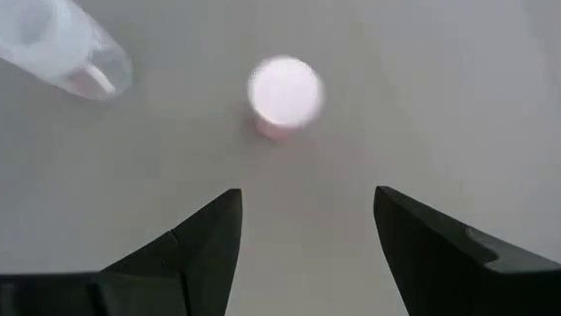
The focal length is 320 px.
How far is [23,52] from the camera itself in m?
0.110

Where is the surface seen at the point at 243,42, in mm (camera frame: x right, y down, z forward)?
(-21, -65, 179)

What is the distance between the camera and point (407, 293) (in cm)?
8.6

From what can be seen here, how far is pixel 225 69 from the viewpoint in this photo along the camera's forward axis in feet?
0.581

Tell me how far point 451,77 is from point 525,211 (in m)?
0.091

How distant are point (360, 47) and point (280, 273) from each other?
0.446 feet

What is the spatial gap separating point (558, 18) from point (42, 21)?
278mm

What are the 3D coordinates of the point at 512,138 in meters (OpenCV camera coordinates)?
(0.140, -0.012, 0.189)

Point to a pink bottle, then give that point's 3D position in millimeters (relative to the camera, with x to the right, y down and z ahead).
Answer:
[285,92], at (2, -24, 118)

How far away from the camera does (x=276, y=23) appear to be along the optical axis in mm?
181

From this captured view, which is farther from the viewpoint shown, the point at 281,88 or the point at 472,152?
the point at 472,152

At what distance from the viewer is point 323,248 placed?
0.176 meters

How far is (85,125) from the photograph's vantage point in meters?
0.170

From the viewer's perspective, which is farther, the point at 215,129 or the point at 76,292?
the point at 215,129

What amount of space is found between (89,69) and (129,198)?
0.229ft

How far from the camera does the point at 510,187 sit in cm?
18.7

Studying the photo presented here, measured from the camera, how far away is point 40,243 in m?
0.165

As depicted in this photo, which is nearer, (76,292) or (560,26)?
(76,292)
